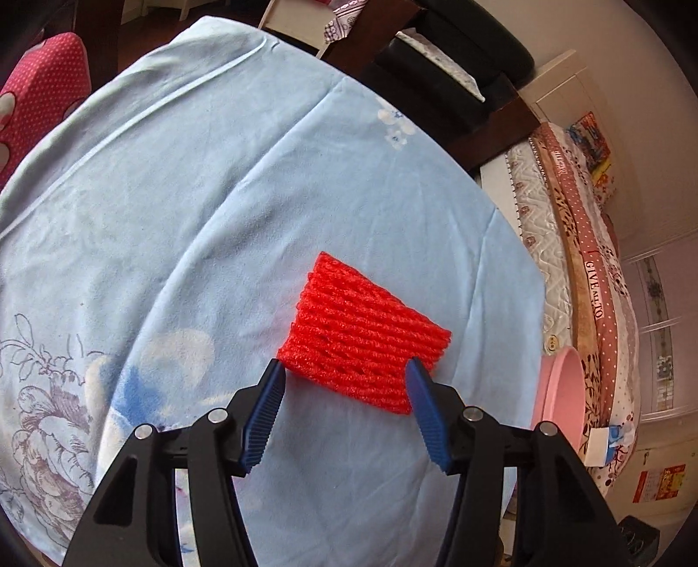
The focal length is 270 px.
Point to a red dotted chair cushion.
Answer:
[39,92]

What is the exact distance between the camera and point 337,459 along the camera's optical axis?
13.2cm

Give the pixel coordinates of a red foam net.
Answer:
(364, 338)

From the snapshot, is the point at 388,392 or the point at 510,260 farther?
the point at 510,260

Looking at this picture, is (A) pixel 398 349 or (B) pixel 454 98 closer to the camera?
(A) pixel 398 349

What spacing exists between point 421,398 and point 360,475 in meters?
0.081

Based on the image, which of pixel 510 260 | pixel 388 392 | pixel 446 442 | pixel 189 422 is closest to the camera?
pixel 446 442

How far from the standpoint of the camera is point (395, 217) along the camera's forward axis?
19.5 centimetres

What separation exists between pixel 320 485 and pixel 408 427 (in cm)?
6.9

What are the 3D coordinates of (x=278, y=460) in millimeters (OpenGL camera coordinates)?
(-35, -85, -117)

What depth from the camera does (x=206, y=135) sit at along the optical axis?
0.134m

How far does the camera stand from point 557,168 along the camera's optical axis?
0.751 metres

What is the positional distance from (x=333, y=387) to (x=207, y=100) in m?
0.209

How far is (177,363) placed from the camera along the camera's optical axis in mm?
106

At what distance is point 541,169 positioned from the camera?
789mm

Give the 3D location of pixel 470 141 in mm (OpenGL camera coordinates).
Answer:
(586, 740, -1034)

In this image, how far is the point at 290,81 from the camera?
6.73 inches

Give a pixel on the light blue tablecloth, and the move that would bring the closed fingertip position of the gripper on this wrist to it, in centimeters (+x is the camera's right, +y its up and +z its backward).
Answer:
(210,183), offset (-8.0, 10.0, -0.1)

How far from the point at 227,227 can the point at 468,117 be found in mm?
1252

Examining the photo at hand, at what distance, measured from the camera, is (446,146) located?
1.113 metres
